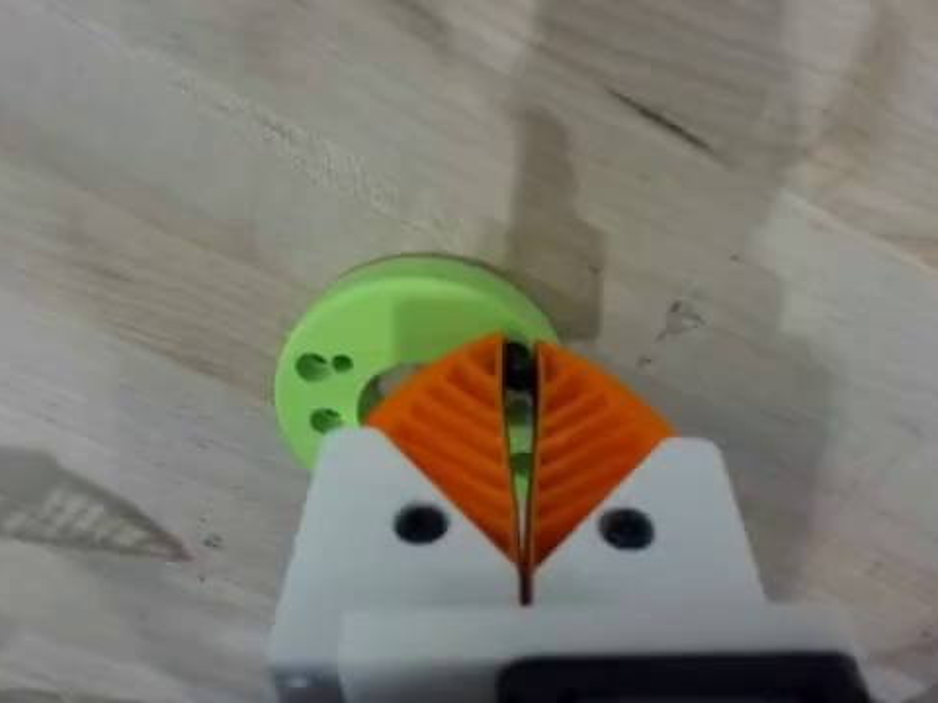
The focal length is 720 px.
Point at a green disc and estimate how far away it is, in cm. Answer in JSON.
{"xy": [409, 305], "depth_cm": 19.5}
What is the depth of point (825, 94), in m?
0.179
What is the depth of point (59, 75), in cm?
18.9
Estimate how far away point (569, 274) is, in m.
0.208
